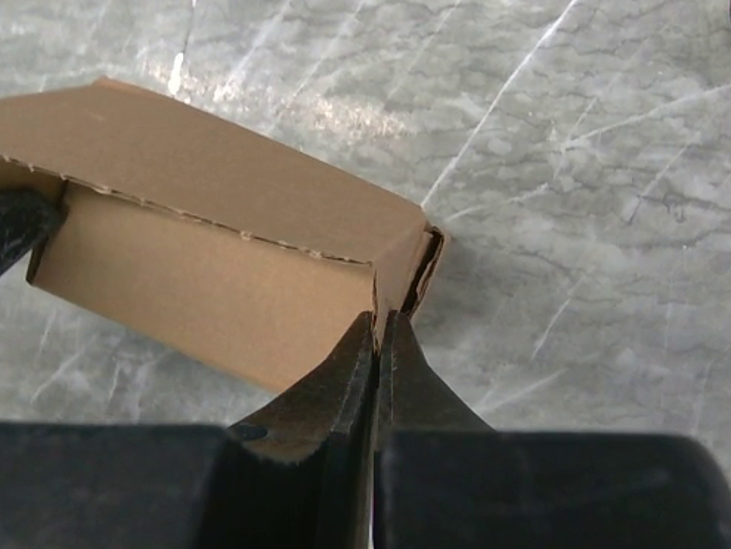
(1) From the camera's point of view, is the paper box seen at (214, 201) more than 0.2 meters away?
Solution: No
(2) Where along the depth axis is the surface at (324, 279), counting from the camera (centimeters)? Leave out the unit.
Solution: 15.9
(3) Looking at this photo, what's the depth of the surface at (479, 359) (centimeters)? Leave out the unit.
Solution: 25.7
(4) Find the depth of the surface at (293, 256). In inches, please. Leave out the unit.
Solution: 6.3
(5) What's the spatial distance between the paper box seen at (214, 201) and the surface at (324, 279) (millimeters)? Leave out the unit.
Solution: 35
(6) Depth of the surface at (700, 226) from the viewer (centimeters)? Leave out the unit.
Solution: 23.5
